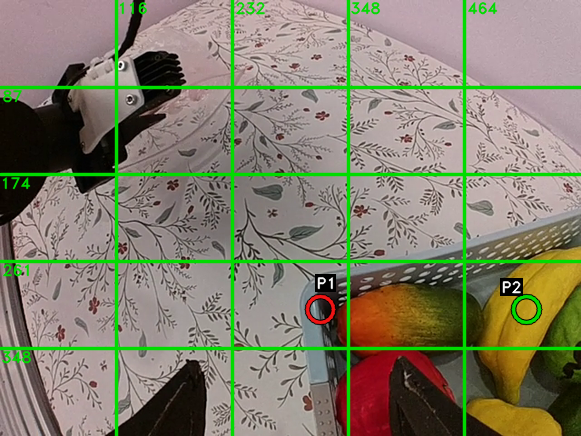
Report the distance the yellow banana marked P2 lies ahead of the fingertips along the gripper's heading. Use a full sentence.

The fingertips would come level with the yellow banana marked P2 after a forward move of 6.0 cm.

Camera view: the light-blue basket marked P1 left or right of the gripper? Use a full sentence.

From the hand's current position, the light-blue basket marked P1 is to the right.

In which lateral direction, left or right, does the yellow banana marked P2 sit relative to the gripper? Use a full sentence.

Compared with the jaws, the yellow banana marked P2 is off to the right.

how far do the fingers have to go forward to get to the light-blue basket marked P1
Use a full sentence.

Along where the gripper points, the separation between its tips and the light-blue basket marked P1 is 7.9 cm.

